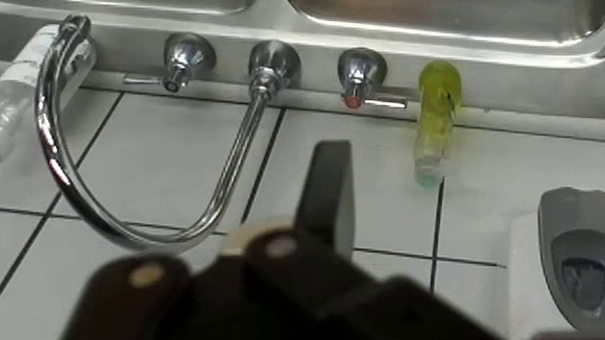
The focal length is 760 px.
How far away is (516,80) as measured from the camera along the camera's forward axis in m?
0.841

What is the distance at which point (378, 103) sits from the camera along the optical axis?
0.843 m

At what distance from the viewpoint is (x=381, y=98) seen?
0.869 meters

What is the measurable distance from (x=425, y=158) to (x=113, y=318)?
2.219ft

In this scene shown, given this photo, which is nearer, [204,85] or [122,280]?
[122,280]

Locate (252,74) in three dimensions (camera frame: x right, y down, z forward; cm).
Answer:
(-5.5, -10.9, 87.6)

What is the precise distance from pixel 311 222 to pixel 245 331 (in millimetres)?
22

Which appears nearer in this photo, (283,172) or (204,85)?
(283,172)

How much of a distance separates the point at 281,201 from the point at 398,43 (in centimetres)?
21.8

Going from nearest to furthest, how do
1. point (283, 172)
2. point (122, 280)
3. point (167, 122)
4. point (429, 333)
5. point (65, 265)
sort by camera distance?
point (429, 333) < point (122, 280) < point (65, 265) < point (283, 172) < point (167, 122)

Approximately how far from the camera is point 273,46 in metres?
0.874

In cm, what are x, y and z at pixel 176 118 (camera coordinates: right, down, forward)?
(-14.9, -6.4, 95.1)

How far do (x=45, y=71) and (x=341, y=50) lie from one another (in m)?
0.343

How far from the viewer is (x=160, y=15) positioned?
2.926 feet

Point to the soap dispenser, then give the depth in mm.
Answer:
(584,267), 650 mm

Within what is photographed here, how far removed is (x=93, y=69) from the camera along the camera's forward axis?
97.1 cm

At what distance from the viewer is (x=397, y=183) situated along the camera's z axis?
2.792ft

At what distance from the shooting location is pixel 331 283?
0.347 ft
